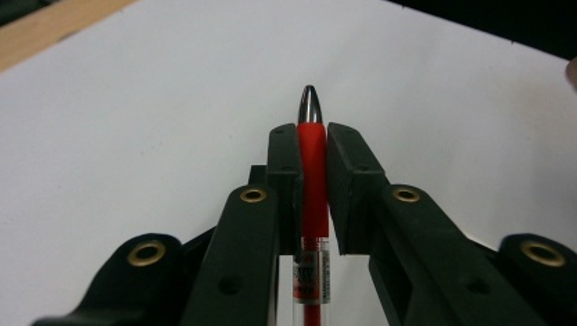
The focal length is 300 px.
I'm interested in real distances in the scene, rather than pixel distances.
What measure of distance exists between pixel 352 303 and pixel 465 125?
0.180 m

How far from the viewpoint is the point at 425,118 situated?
0.256 m

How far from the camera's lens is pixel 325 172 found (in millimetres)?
93

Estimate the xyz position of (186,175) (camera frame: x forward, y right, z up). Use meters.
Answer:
(0.210, -0.071, -0.009)

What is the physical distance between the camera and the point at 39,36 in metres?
0.312

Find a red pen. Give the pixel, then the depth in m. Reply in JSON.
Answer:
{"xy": [312, 179], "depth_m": 0.092}

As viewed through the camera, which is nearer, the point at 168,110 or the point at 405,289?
the point at 405,289

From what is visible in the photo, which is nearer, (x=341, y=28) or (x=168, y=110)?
(x=168, y=110)

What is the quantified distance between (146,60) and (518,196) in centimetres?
32.6

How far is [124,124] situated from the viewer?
23.2 cm

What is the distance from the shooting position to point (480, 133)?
0.818 ft

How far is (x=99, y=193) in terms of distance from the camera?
0.197 metres

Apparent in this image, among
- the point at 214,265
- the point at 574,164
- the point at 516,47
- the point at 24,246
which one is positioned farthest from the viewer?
the point at 516,47

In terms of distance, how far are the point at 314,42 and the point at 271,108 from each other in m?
0.106

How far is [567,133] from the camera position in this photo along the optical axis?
0.837 ft

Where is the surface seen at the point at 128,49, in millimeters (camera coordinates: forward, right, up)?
(283, -151, 107)

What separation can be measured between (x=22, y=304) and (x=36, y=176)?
0.083 metres

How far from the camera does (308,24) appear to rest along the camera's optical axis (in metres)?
0.327
